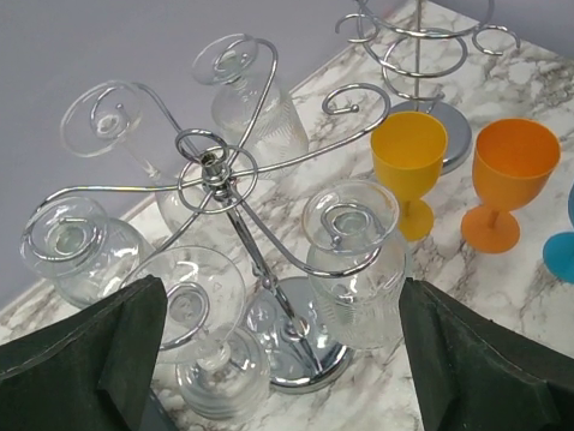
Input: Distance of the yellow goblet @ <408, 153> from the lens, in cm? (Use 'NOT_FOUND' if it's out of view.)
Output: 55.4 centimetres
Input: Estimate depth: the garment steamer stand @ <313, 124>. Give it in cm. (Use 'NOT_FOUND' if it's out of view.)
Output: NOT_FOUND
